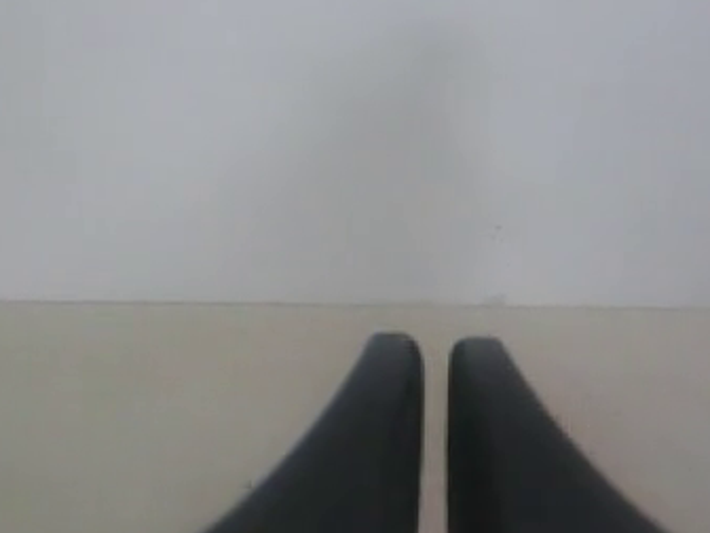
Query: I'd like the distance from the camera to the point at [563, 341].
[A] 14.8 in [B] 30.4 in
Result: B
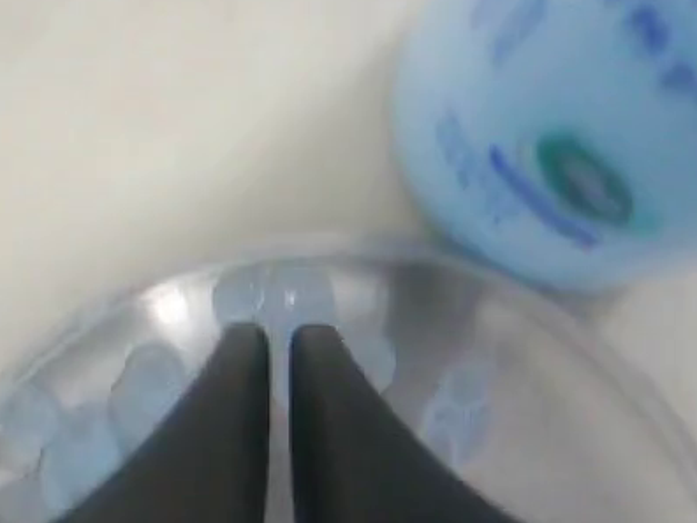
Query: I'd like the distance from the camera to the point at [447, 293].
[A] 8.7 in [B] 13.0 in
Result: A
